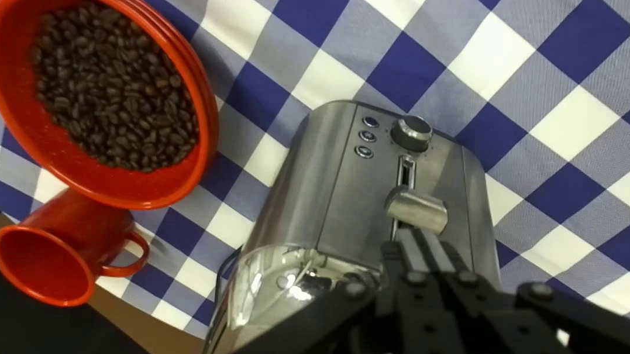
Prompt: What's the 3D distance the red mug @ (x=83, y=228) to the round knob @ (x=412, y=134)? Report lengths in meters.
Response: 0.297 m

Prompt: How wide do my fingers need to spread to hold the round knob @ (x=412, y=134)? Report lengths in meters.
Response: 0.026 m

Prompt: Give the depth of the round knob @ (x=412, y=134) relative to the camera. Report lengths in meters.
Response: 0.282 m

